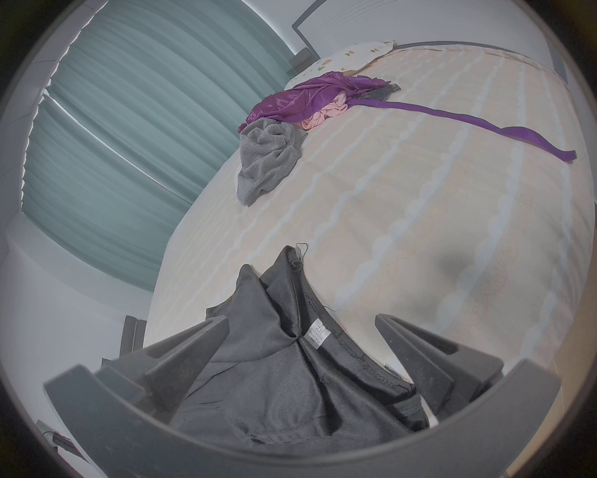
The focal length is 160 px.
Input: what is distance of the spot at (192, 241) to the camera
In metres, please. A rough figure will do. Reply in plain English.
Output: The spot at (192, 241) appears at a camera distance of 0.57 metres.
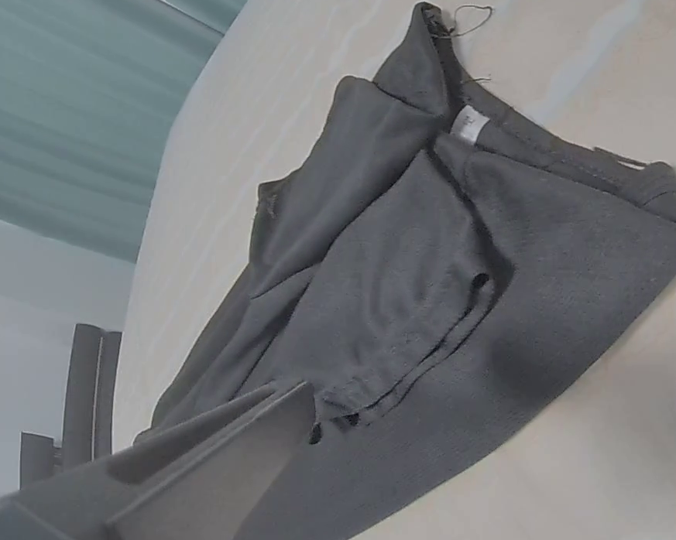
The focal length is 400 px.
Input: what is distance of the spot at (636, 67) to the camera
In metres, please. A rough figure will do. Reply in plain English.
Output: The spot at (636, 67) appears at a camera distance of 0.10 metres.
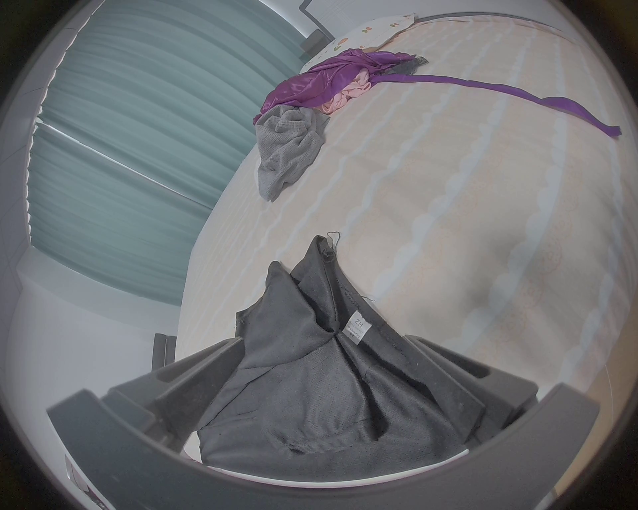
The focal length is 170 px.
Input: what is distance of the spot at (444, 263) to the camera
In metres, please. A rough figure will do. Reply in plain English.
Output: The spot at (444, 263) appears at a camera distance of 0.11 metres.
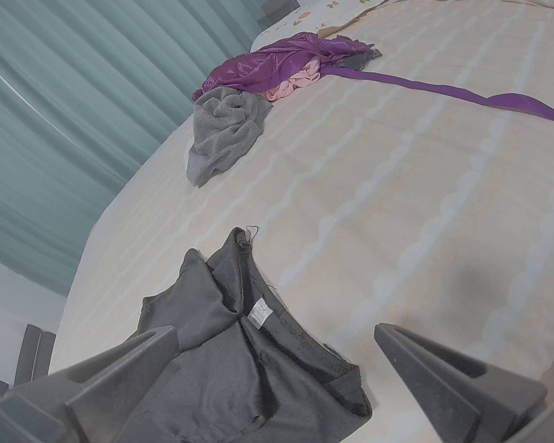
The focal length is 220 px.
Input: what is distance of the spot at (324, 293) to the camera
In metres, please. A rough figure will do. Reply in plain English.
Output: The spot at (324, 293) appears at a camera distance of 0.17 metres.
